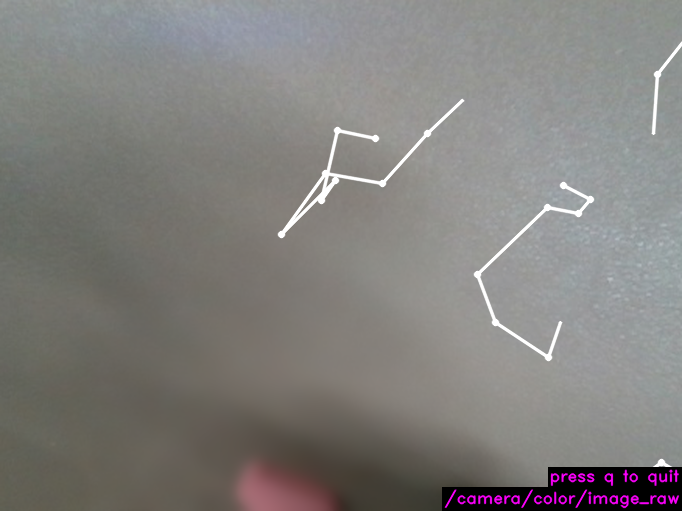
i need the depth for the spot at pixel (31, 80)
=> That's 14.0 cm.
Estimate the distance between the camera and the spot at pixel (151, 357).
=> It's about 14.4 cm away.
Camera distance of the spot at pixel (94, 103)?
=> Somewhere near 14.0 cm.
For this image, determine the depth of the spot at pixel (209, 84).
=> About 13.8 cm.
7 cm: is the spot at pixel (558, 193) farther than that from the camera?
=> Yes.
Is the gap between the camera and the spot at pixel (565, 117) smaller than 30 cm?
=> Yes.
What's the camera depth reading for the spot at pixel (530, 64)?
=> Around 13.5 cm.
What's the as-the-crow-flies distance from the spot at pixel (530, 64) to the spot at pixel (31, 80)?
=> Roughly 11.2 cm.
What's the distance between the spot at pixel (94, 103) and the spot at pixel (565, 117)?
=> Estimated: 10.6 cm.
